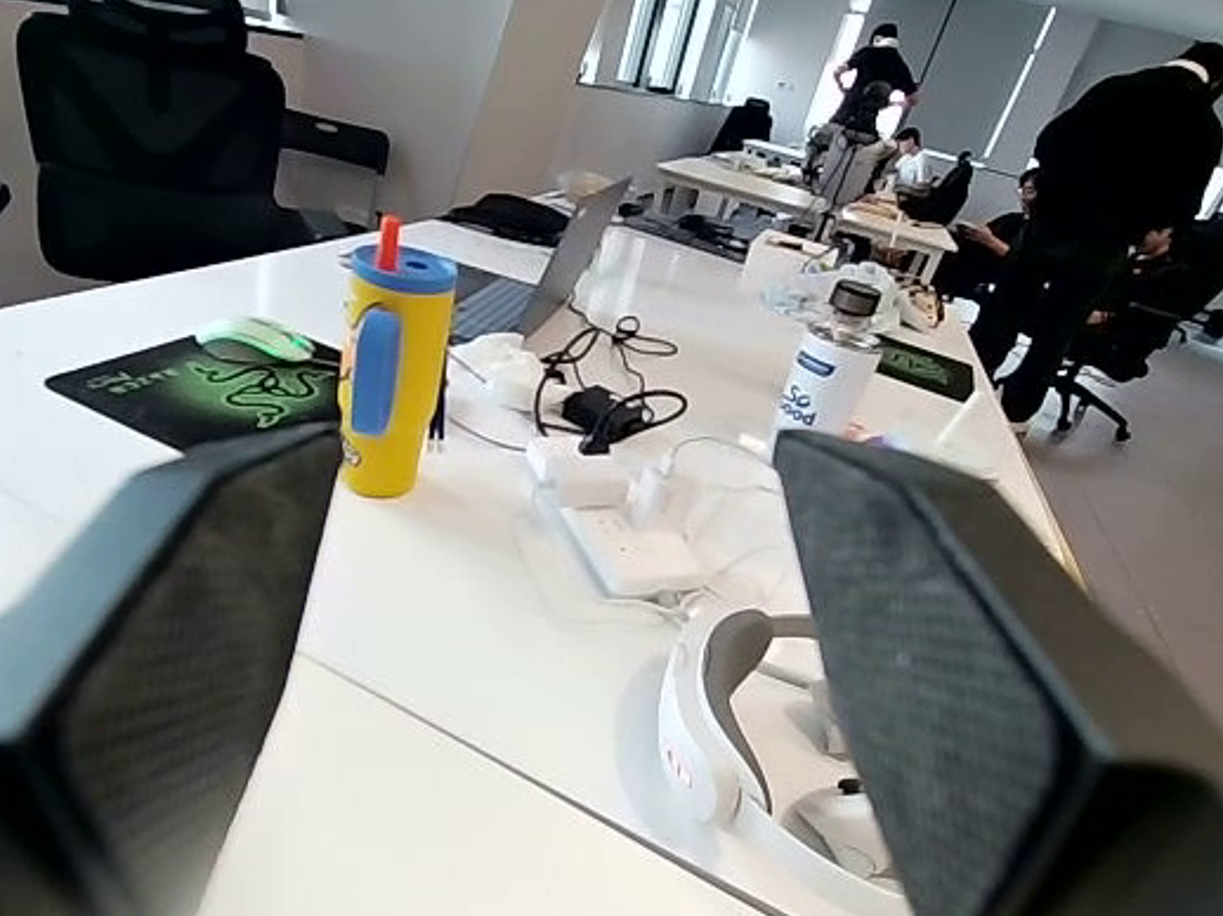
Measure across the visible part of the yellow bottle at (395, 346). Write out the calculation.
Physical span ≈ 21.5 cm
Endpoints: (379, 498), (406, 249)
Span in pixels = √((406 − 379)² + (498 − 249)²) = 250 px
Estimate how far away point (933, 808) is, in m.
0.068
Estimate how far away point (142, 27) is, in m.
1.519
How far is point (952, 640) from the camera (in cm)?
6.4
